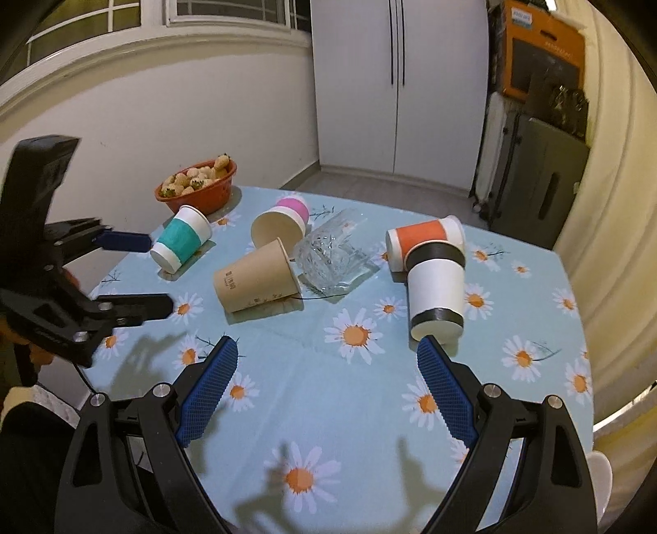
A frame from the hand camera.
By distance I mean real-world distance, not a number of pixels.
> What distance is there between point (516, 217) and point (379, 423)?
My estimate is 1068 millimeters.
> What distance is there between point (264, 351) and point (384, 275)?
My estimate is 176 millimeters.
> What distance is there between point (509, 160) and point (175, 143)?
My estimate is 1301 millimeters.
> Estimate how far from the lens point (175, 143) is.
The camera is 656 millimeters from point (175, 143).
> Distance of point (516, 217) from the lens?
Roughly 833 millimeters from the viewpoint.
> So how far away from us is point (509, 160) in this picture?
Approximately 789 millimeters.
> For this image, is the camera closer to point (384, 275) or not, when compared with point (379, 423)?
no
